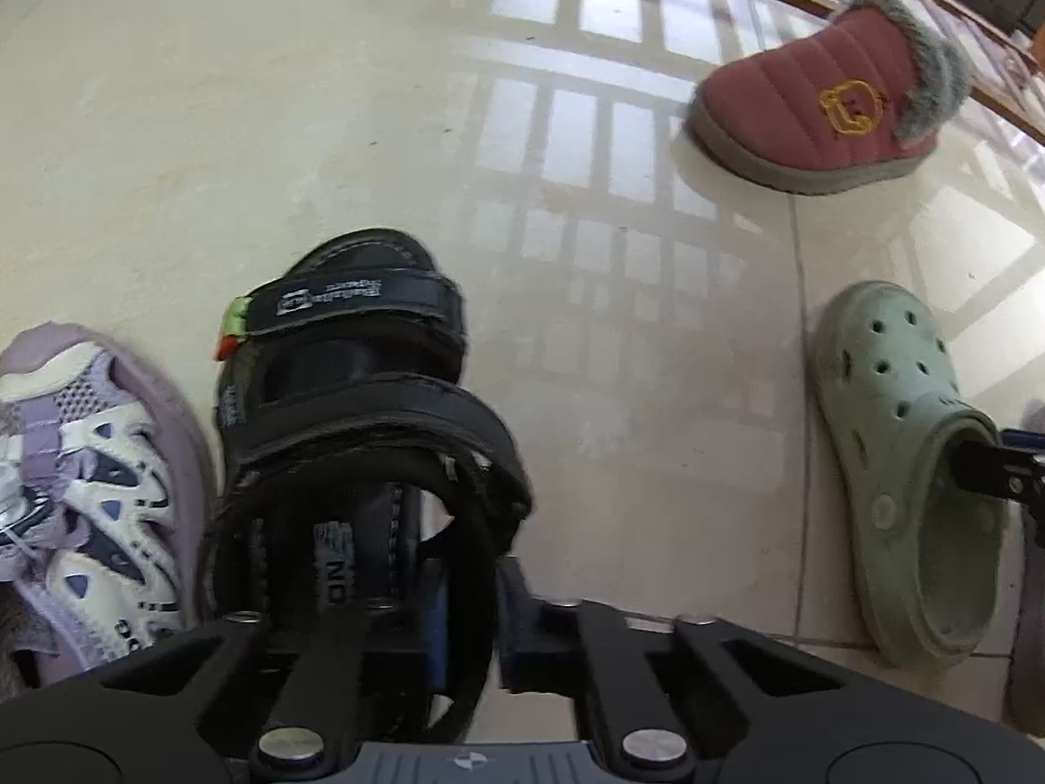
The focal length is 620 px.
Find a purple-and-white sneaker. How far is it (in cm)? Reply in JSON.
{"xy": [63, 549], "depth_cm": 14.1}
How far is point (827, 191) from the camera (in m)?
0.292
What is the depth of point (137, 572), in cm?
15.8
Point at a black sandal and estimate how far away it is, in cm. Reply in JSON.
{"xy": [342, 412], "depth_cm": 13.3}
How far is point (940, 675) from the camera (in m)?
0.203
